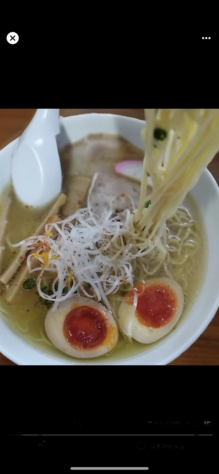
**Question:** How wide does the hand have to open to take the soft-boiled egg half at (x=81, y=328) (cm)? Leave out the unit.
**Answer:** 4.2

**Question:** Width across the white egg white at (x=59, y=333), please. In cm, please. Leave out the unit.
**Answer:** 4.2

**Question:** Would a ruler show the orange egg yolk at (x=154, y=303) as wider than 2 cm?
**Answer:** yes

**Question:** Estimate the real-world distance between the white egg white at (x=59, y=333) and the orange egg yolk at (x=154, y=303). In cm, please. Leave out the unit.
**Answer:** 7.1

**Question:** How far off is the soft-boiled egg half at (x=81, y=328) from whoever took this picture (cm)? Leave out the unit.
**Answer:** 32.4

